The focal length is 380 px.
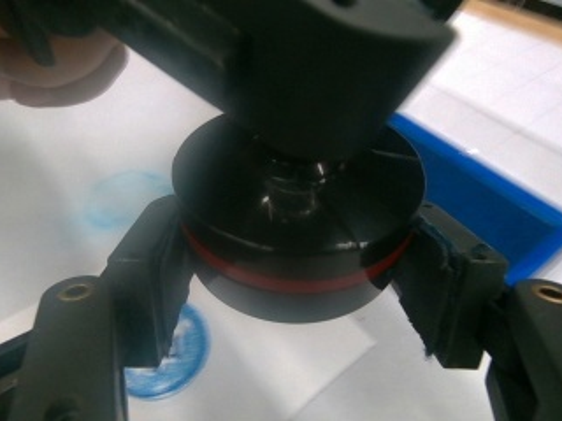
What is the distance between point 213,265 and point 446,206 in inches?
6.27

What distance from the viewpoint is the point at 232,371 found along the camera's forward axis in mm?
153

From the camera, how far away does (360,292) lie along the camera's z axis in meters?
0.08

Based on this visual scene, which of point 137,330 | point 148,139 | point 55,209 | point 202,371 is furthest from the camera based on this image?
point 148,139

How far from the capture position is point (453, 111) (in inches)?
11.08

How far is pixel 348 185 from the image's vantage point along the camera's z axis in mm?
73

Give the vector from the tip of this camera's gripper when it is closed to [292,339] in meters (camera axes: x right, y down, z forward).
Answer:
(0.003, 0.049, 0.051)

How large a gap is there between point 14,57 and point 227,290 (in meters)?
0.09

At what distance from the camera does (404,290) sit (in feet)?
0.30

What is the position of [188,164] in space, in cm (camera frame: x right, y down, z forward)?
(-1.8, -0.9, 7.5)

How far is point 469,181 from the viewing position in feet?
0.69

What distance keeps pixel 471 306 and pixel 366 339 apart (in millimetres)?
98

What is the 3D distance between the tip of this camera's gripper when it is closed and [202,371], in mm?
78

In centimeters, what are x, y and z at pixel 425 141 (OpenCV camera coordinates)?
(8.5, -4.1, 23.0)

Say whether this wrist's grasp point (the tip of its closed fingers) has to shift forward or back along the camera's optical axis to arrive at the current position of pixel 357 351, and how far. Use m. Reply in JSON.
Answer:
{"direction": "forward", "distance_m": 0.048}

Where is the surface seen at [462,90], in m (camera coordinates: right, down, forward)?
(0.139, -0.092, 0.301)

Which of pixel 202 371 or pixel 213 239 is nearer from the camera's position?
pixel 213 239

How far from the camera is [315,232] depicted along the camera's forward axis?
0.217 ft

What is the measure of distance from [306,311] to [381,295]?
0.372 ft

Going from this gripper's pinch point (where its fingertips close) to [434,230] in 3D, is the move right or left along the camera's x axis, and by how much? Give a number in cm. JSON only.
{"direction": "right", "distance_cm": 3.0}

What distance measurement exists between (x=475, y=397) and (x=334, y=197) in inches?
5.04

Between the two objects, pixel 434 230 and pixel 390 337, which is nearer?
pixel 434 230

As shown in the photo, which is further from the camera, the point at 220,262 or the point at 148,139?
the point at 148,139

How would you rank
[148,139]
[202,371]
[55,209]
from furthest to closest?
1. [148,139]
2. [55,209]
3. [202,371]

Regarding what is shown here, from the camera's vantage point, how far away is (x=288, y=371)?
0.15 m

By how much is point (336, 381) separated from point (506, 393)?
0.10 metres

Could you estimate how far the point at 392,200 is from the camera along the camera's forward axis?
0.238 feet
